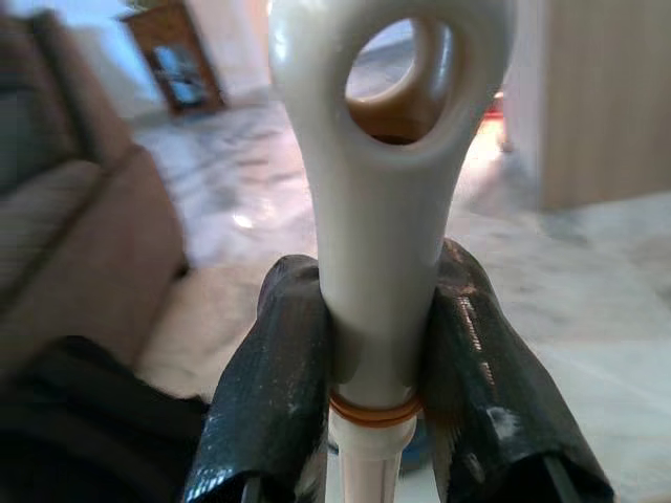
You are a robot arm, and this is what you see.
How far into the scene is the surface at column 34, row 234, counting from the camera?

about 86.2 cm

How far into the scene is the surface at column 388, row 424, counting from the camera?

about 9.1 cm

How far into the scene is the surface at column 37, row 372, counting from the camera?

about 80.3 cm

How far into the scene is the surface at column 59, row 242, counting from the camera?

about 90.2 cm

How far into the scene is the surface at column 23, row 375, counting from the camera?

about 79.1 cm

How far into the scene is the surface at column 605, row 299, counting from the camera?

about 98.0 cm

Say the depth of the surface at column 413, row 170.

about 5.9 cm

